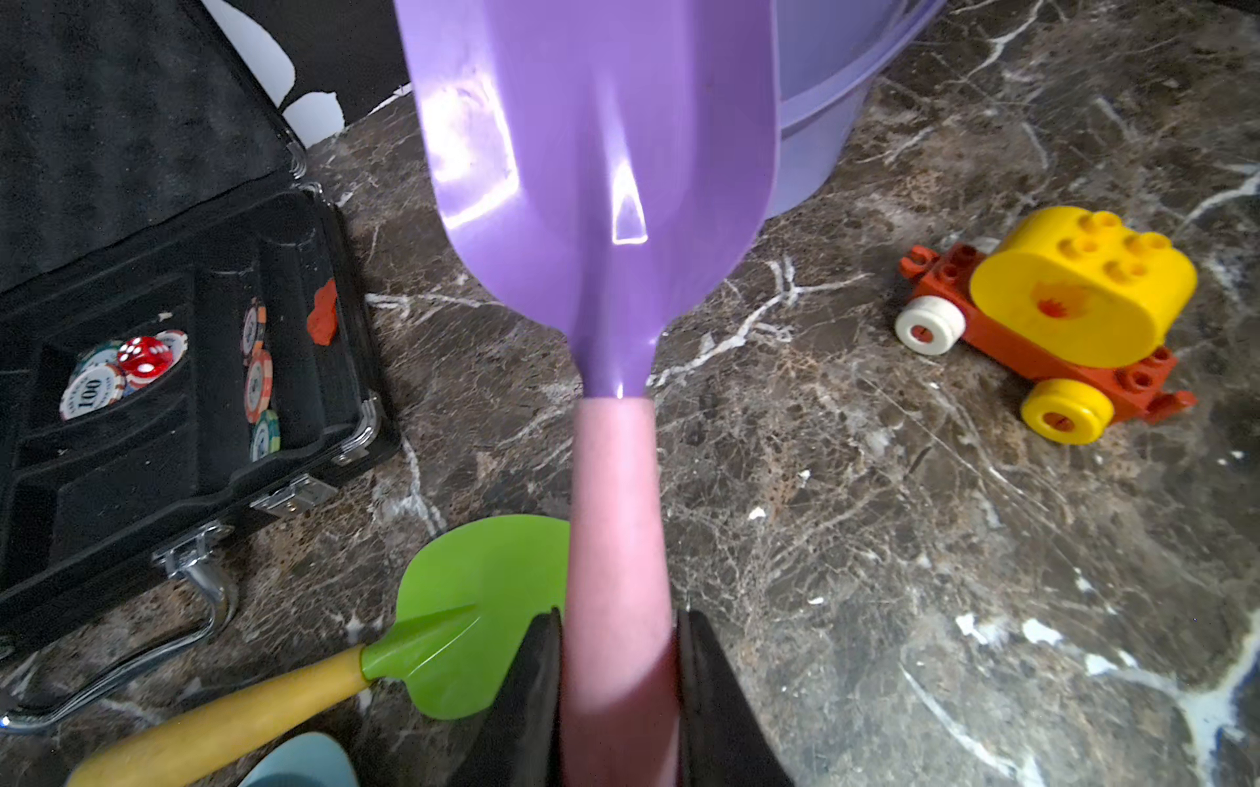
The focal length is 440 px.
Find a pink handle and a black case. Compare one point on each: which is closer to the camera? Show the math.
Pink handle: pixel (619, 679), depth: about 7.1 cm
Black case: pixel (164, 214), depth: about 29.4 cm
Compare the depths: 7.1 < 29.4
Closer to the camera: pink handle
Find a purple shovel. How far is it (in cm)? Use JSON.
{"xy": [601, 129], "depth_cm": 9.3}
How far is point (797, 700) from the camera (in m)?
0.176
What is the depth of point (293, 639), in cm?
21.1
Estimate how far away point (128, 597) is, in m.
0.223
